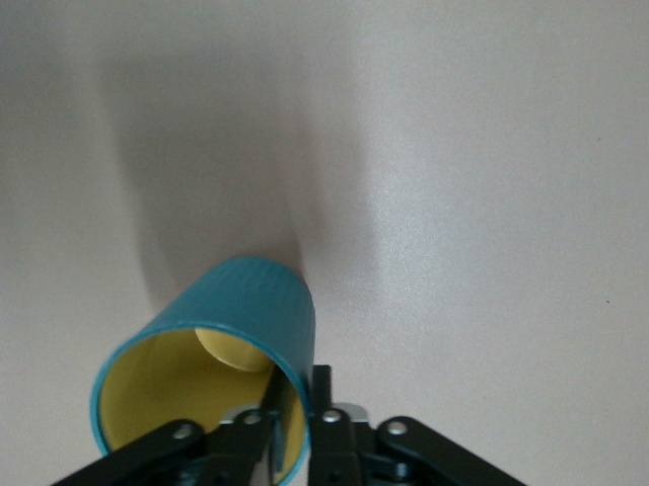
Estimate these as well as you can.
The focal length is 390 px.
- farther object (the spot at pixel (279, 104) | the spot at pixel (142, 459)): the spot at pixel (279, 104)
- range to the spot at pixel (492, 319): 231 mm
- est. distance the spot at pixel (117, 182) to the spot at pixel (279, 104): 99 mm
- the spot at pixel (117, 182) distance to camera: 214 mm
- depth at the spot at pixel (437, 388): 240 mm
